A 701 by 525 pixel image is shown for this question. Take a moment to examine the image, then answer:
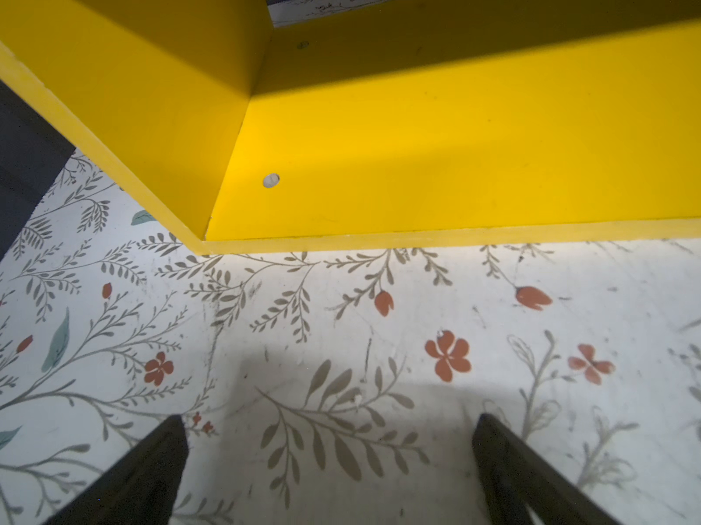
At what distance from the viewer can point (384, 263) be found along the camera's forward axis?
0.449 ft

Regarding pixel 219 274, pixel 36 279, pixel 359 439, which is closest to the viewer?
pixel 359 439

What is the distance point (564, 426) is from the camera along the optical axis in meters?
0.099

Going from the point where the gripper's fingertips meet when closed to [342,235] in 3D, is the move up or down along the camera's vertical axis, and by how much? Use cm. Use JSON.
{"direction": "up", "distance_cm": 6.2}

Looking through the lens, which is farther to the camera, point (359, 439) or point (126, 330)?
point (126, 330)

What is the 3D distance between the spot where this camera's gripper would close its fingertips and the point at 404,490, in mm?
31

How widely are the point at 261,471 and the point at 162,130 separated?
135mm

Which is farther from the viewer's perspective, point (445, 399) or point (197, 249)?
point (197, 249)

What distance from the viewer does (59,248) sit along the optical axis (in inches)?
7.08

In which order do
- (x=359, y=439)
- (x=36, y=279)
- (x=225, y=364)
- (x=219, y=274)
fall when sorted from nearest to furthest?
(x=359, y=439)
(x=225, y=364)
(x=219, y=274)
(x=36, y=279)

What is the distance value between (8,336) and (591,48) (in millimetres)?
346

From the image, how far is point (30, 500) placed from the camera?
0.368 feet

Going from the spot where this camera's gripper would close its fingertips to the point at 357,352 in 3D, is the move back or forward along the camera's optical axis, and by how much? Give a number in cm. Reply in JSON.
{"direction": "forward", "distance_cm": 2.5}

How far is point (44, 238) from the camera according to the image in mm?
187

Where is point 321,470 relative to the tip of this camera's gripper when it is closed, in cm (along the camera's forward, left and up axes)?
(0.8, 0.3, -1.8)

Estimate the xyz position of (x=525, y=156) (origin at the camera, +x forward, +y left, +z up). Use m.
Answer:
(0.139, -0.078, 0.045)

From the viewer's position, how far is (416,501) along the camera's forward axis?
96 mm

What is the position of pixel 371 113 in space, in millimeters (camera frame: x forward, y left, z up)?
(166, -11, 78)

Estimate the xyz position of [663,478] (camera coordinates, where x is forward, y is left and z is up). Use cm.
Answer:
(9.1, -8.9, -5.8)

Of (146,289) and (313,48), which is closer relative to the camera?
(146,289)

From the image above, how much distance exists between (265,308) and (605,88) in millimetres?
186

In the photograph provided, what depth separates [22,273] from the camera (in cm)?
17.5

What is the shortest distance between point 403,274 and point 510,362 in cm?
5.0

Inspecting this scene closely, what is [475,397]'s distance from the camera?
0.351 feet

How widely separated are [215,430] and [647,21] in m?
0.274

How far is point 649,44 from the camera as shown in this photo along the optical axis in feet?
0.504

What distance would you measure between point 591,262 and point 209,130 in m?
0.184
